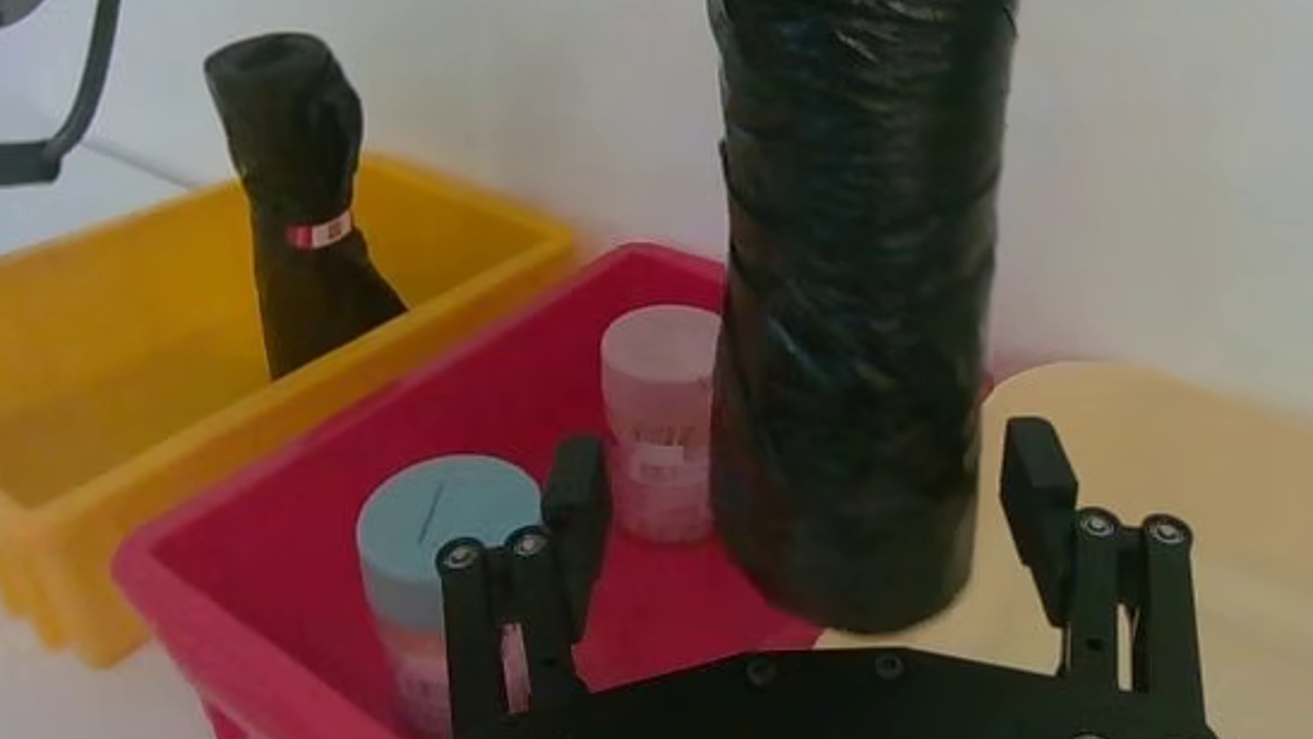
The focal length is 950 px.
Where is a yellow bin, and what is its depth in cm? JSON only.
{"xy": [135, 397], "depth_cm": 42.2}
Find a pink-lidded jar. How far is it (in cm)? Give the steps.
Pixel: (658, 349)
Edges: (661, 305), (661, 541)
Apparent size = 541 - 305 = 236 px
Physical size ≈ 9.0 cm
Depth = focal length × physical size / apparent size = 950 × 9.0 / 236 = 36.2 cm
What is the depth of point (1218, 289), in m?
0.33
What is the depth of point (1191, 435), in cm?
34.9
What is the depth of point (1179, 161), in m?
0.32
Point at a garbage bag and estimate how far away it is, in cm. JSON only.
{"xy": [286, 101], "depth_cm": 34.8}
